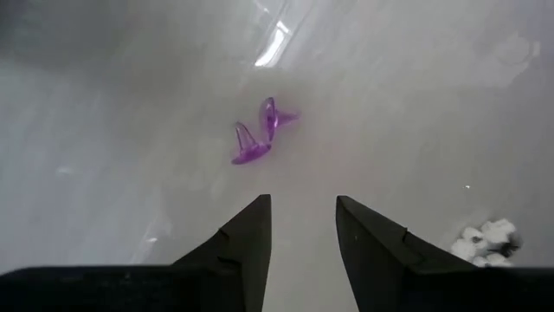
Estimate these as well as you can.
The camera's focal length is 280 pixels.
(1) the purple trinket near (253, 154) less than 10 centimetres from the end effector fingertips
Solution: Yes
